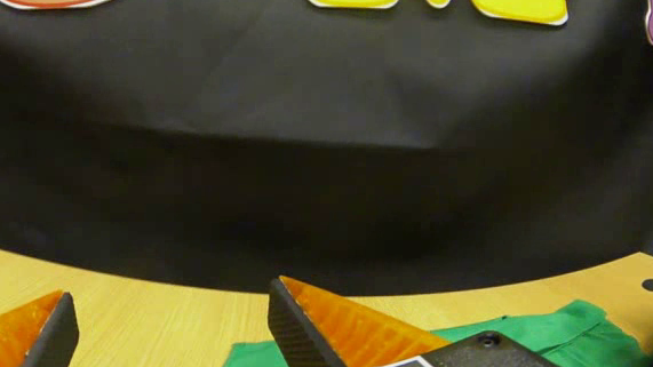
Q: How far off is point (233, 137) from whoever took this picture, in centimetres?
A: 30.3 centimetres
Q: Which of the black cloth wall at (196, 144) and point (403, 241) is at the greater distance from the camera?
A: point (403, 241)
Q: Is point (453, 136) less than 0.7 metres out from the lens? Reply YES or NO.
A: YES
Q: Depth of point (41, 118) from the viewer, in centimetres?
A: 27.0 centimetres
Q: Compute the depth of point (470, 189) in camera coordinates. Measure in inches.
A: 14.6 inches
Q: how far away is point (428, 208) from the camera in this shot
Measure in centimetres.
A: 37.2 centimetres
